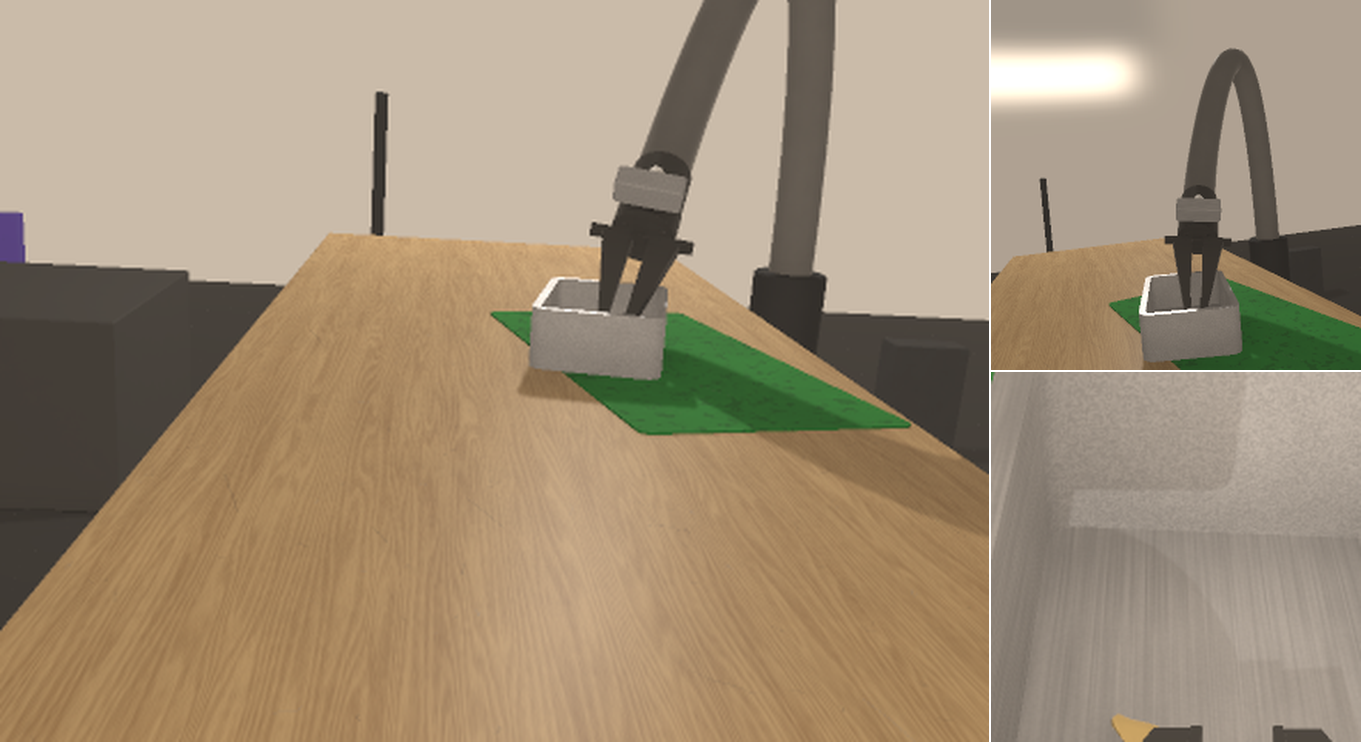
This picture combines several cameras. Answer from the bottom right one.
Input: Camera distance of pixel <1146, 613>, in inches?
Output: 6.7 in
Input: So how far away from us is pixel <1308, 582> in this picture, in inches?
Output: 7.1 in
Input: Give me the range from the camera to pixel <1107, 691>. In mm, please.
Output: 155 mm
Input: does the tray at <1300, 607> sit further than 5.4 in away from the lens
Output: Yes
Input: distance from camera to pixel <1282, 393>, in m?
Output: 0.166 m
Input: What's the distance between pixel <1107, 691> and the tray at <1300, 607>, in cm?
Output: 4.9 cm
